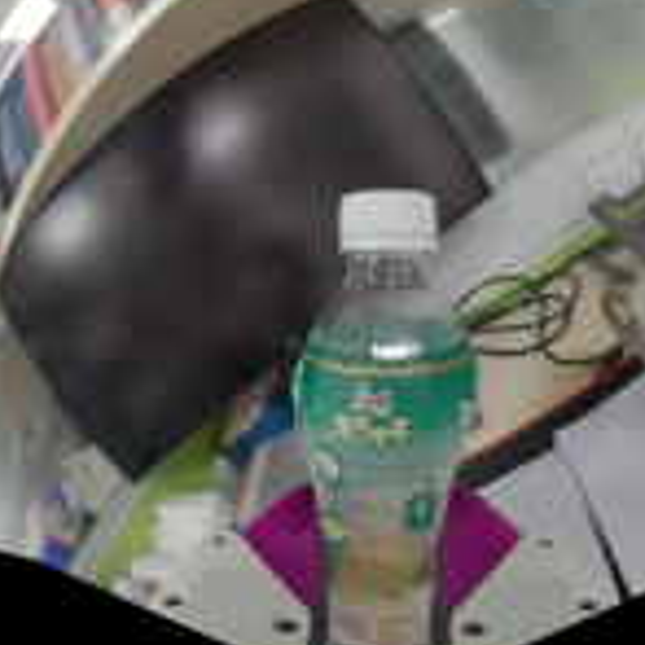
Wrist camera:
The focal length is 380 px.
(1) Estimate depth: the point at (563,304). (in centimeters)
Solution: around 37.9 cm
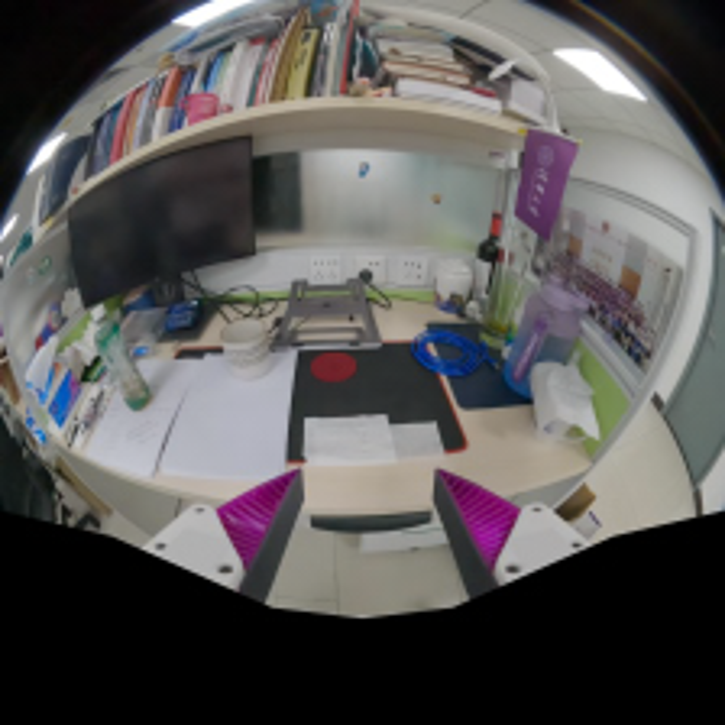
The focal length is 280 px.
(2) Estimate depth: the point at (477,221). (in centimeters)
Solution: around 66.5 cm
